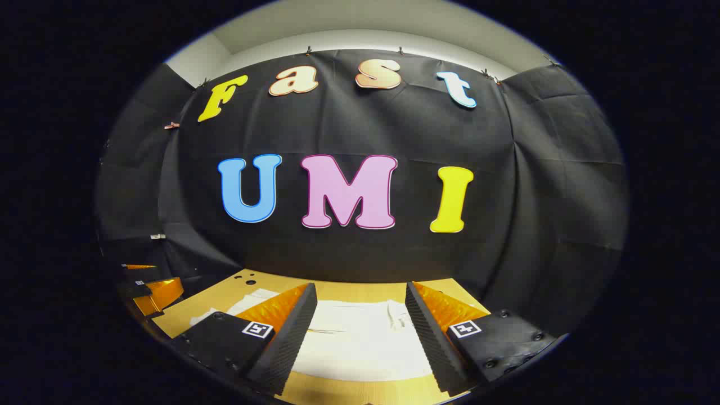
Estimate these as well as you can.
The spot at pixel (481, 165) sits 25.6in from the camera.
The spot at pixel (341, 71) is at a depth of 22.2in.
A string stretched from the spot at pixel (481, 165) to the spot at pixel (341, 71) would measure 30.5in.
